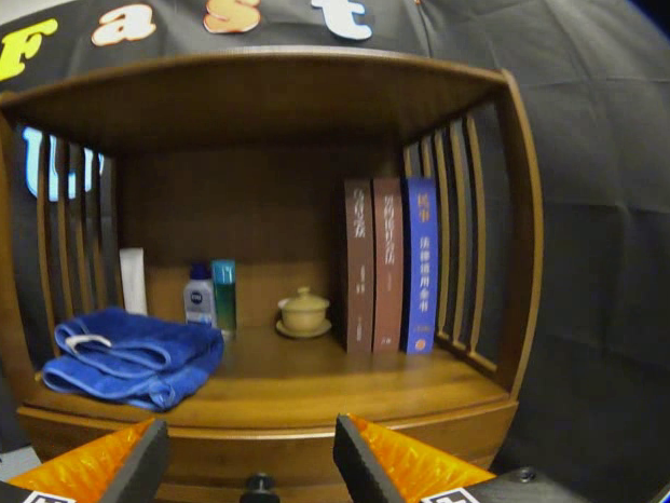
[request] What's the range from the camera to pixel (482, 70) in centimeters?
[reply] 30.2 centimeters
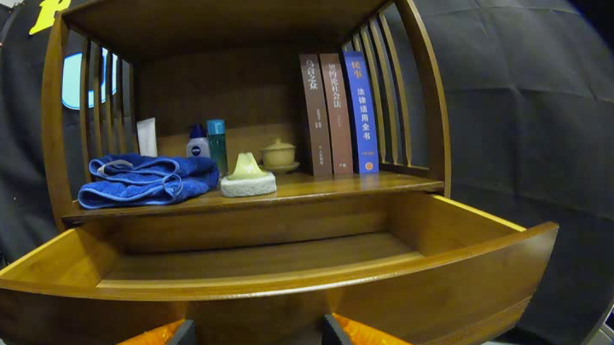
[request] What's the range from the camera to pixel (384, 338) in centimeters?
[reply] 9.9 centimeters
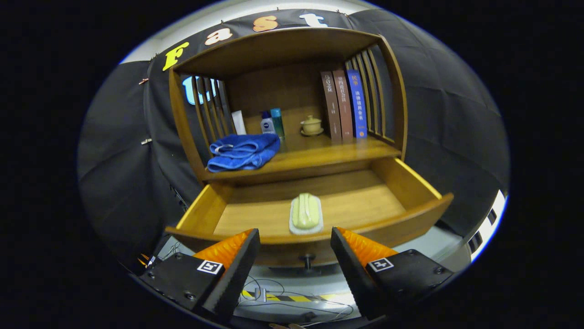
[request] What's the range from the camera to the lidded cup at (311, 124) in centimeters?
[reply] 51.5 centimeters
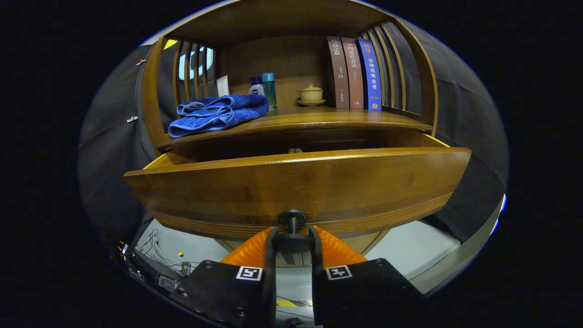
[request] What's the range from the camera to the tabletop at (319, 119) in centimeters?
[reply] 21.2 centimeters
